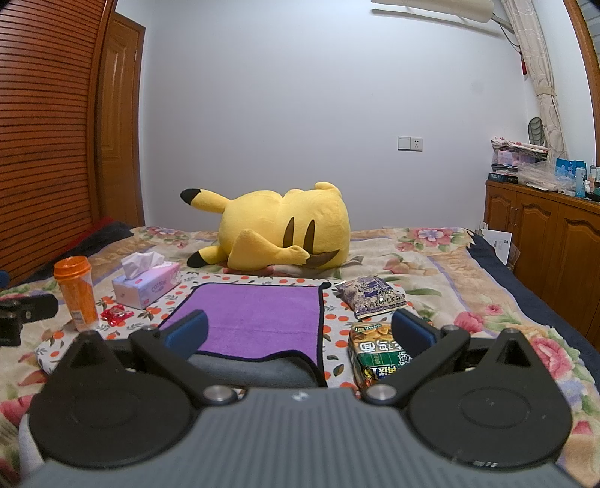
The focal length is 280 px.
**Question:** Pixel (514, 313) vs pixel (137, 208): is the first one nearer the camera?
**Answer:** yes

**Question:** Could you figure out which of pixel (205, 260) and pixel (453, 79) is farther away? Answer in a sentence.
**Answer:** Depth comparison of pixel (205, 260) and pixel (453, 79): the farther is pixel (453, 79).

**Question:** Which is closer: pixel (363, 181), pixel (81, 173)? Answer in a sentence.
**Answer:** Of pixel (363, 181) and pixel (81, 173), the one in front from the camera's view is pixel (81, 173).

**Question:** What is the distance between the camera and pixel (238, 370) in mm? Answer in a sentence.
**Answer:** The depth of pixel (238, 370) is 332 mm.

